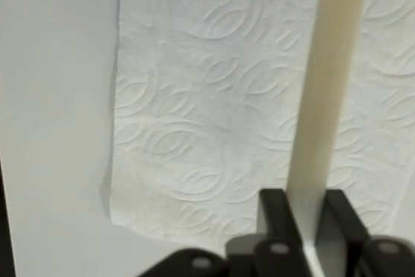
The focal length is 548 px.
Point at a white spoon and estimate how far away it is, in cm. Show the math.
Pixel: (328, 95)
Edges: (300, 105), (342, 113)
Span in the image = √((342 - 300)² + (113 - 105)²) = 43 px
Physical span ≈ 1.2 cm
Depth = focal length · physical span / span in the image = 548 · 1.2 / 43 = 15.3 cm
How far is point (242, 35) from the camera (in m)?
0.290
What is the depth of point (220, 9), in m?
0.285
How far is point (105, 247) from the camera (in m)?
0.398
